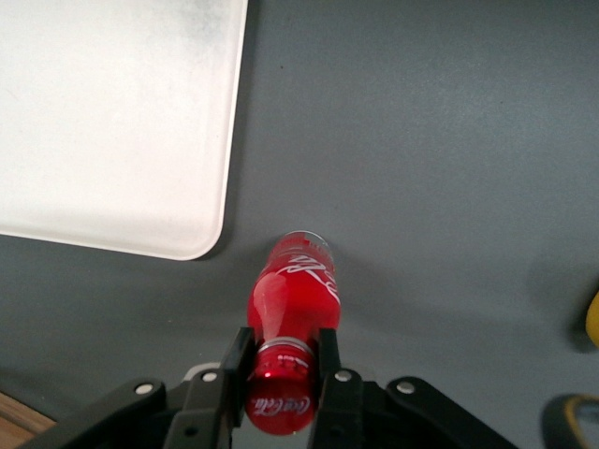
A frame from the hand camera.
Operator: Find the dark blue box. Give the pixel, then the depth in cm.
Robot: No dark blue box in this image
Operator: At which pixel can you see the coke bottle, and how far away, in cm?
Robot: (292, 295), 18.0 cm
